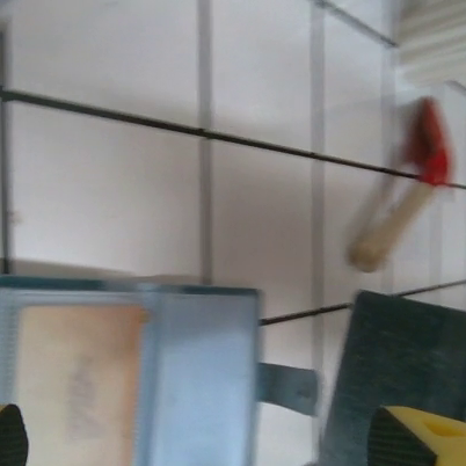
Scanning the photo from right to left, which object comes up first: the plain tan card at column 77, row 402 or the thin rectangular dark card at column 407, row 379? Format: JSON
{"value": "the thin rectangular dark card"}
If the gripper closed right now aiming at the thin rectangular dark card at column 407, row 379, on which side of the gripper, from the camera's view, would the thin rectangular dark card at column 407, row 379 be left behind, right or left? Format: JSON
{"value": "right"}
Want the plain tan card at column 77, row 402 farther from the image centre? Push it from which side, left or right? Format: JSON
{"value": "right"}
